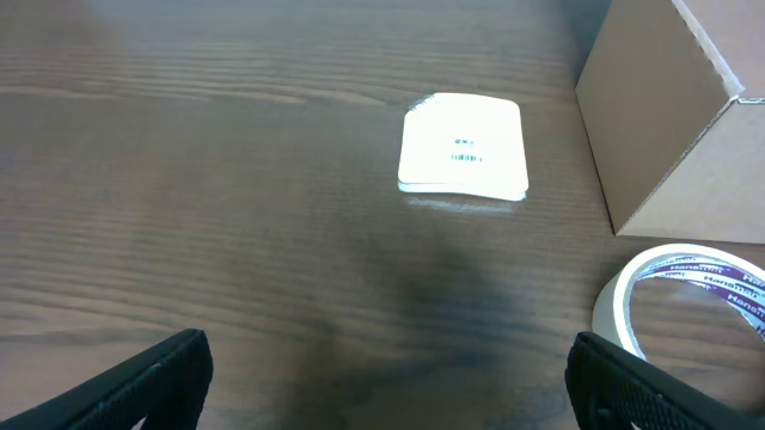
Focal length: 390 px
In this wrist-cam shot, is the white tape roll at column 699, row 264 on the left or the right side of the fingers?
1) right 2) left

1

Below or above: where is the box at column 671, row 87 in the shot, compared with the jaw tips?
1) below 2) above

2

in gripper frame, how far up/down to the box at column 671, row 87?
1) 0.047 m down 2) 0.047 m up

2

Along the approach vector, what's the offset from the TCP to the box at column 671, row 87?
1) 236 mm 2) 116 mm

2

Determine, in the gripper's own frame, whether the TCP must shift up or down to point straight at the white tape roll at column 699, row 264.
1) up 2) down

2

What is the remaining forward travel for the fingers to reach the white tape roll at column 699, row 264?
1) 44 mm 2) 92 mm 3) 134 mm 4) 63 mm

2

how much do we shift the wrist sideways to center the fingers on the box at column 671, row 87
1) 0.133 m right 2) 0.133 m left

1

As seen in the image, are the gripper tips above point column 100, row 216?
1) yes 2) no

2

